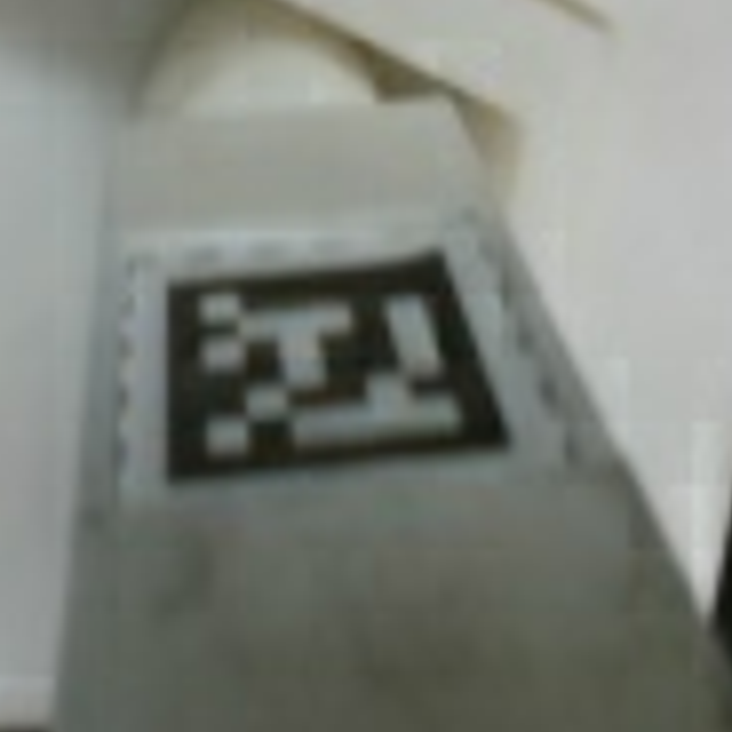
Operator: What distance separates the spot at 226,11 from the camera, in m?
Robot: It's roughly 0.130 m from the lens.
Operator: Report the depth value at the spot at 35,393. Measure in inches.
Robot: Looks like 5.7 in.
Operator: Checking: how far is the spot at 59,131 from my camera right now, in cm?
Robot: It's about 14.0 cm away.
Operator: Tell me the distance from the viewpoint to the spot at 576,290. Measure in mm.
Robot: Estimated at 126 mm.
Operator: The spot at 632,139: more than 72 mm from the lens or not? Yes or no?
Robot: yes
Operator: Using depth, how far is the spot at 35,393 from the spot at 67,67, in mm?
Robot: That's roughly 22 mm.
